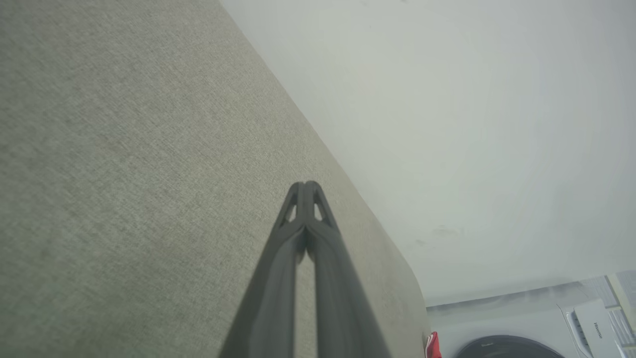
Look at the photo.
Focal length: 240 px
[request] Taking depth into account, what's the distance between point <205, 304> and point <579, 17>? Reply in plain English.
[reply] About 807 mm apart.
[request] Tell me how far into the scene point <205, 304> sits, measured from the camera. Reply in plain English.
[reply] Close to 160 mm.
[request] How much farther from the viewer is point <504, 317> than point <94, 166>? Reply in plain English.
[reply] The gap is 865 mm.
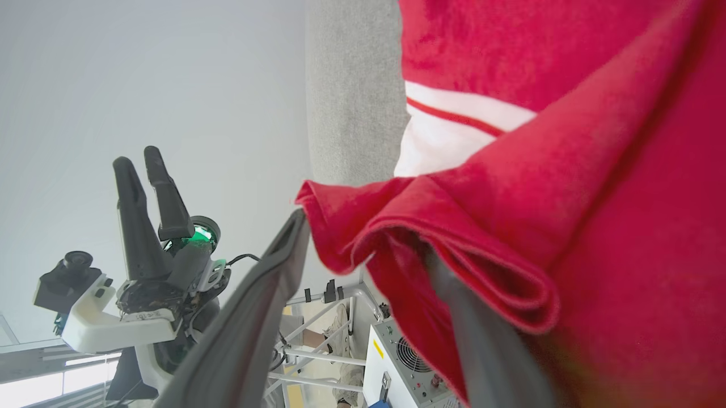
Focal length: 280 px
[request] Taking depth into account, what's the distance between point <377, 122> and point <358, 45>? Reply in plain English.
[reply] About 70 mm apart.
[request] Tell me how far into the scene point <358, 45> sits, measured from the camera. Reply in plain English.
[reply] Close to 224 mm.
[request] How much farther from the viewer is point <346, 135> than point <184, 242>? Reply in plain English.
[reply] The gap is 52 mm.
